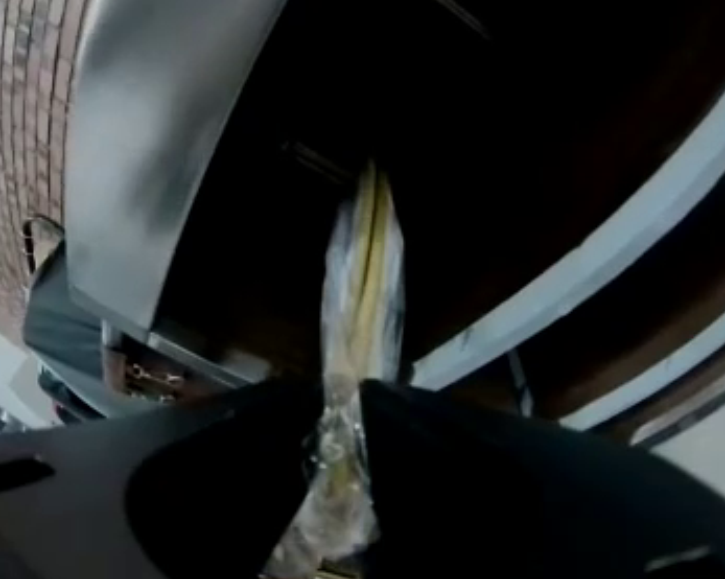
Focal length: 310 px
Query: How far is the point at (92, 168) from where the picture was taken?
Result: 0.116 m
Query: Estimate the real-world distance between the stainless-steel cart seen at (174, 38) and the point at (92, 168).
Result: 0.084 m
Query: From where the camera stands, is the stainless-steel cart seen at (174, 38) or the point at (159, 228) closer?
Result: the stainless-steel cart seen at (174, 38)
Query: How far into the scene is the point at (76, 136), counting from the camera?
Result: 0.104 m
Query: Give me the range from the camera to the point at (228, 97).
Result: 0.093 m
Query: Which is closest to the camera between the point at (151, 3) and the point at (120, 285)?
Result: the point at (151, 3)
